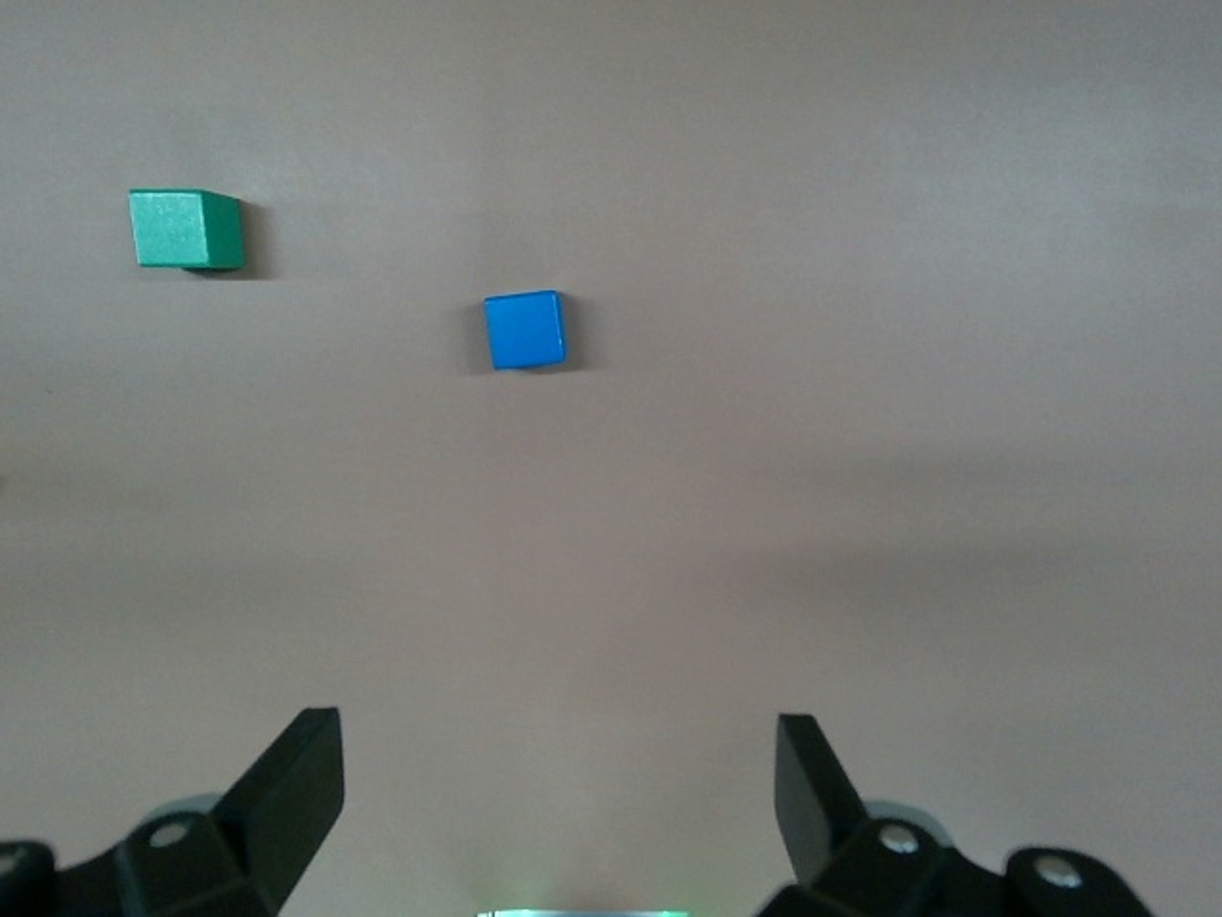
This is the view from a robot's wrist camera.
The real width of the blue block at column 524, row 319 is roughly 0.050 m.
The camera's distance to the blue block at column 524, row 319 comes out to 0.505 m.
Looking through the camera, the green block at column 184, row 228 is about 0.486 m away.
